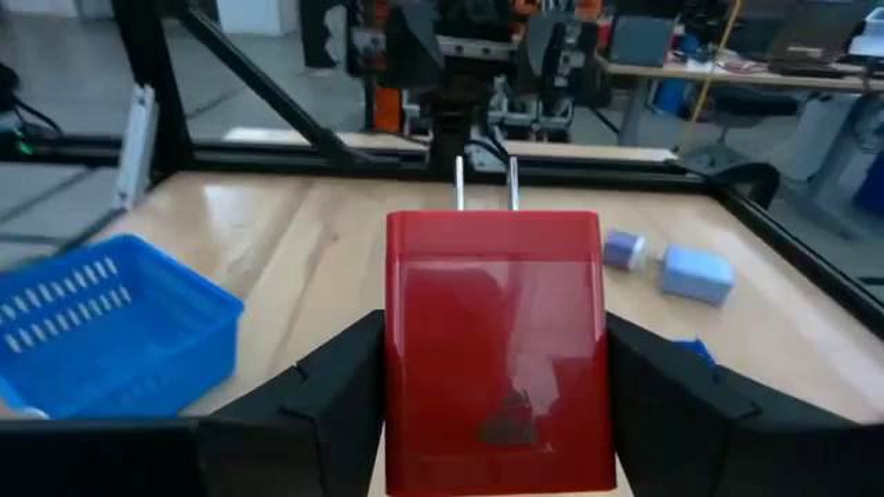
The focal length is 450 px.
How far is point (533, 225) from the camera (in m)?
0.085
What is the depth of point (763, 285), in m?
0.430
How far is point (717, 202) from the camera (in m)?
0.587
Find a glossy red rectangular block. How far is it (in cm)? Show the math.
Position in the image: (499, 413)
Endpoints: (386, 353), (605, 351)
Apparent span = sqrt((605 - 386)^2 + (353 - 351)^2) = 219 px
Actual span ≈ 4.1 cm
Depth = focal length * actual span / apparent span = 450 * 4.1 / 219 = 8.4 cm
